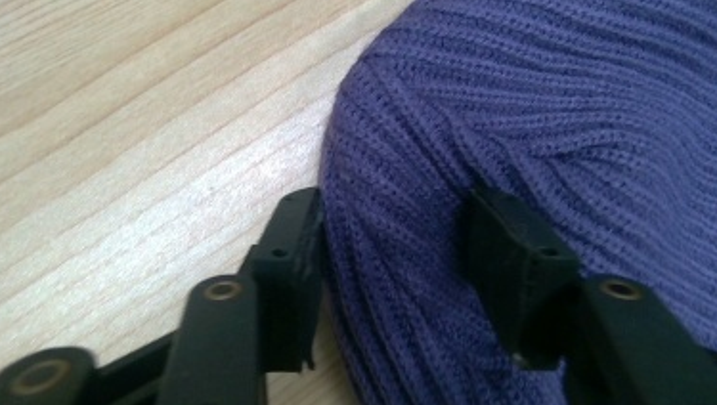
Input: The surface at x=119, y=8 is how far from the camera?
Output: Its depth is about 4.5 inches.
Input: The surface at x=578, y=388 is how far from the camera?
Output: Its depth is about 2.5 inches.
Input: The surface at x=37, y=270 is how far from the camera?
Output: Its depth is about 4.2 inches.
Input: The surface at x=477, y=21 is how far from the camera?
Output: Its depth is about 3.5 inches.
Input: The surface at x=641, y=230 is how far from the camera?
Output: Its depth is about 3.4 inches.
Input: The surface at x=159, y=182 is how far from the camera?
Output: Its depth is about 4.4 inches.
